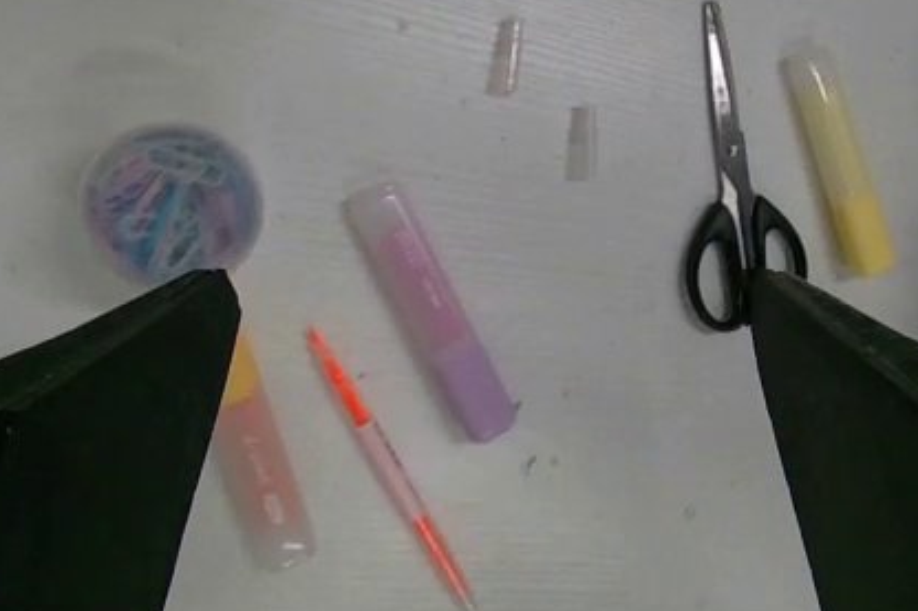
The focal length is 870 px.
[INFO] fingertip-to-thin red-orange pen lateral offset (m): left 0.055
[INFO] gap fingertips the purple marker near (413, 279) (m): 0.210
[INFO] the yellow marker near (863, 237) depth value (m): 0.427
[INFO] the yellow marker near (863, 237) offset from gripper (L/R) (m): right 0.174
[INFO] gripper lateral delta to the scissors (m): right 0.111
